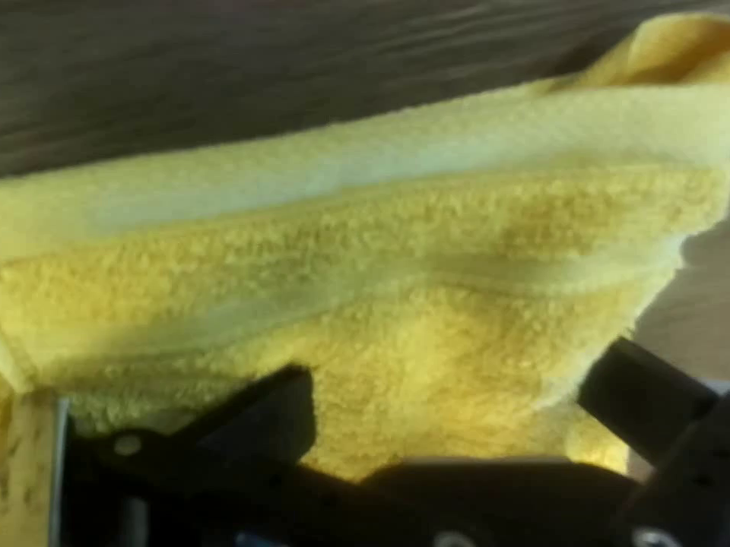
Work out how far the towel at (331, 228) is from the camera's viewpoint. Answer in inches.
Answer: 4.5 inches
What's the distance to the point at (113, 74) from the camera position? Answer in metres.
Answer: 0.094 metres
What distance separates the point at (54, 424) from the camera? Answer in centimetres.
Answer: 9.9 centimetres
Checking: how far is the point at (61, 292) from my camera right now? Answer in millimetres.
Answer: 106 millimetres
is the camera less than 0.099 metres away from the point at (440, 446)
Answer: no
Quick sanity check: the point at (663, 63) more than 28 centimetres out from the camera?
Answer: no
